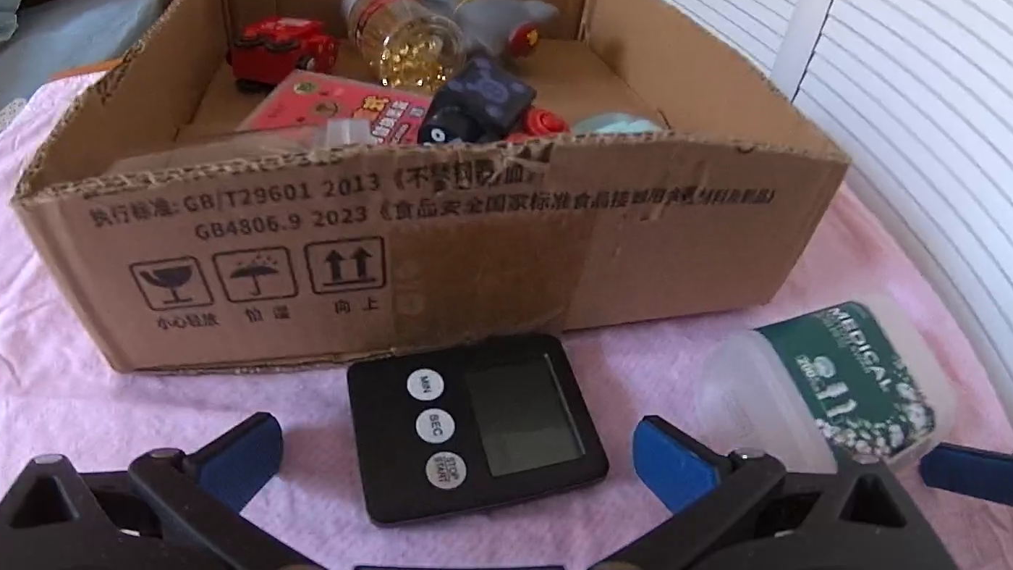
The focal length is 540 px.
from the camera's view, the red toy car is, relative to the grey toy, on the left.
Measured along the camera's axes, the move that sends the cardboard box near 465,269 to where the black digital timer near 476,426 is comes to 0.3 centimetres to the right, 4.5 centimetres down and 0.4 centimetres forward.
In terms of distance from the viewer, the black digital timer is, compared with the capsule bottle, closer.
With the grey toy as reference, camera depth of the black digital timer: closer.
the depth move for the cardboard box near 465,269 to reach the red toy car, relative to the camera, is farther
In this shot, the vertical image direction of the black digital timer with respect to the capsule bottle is down.
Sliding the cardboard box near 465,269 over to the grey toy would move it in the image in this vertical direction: up.
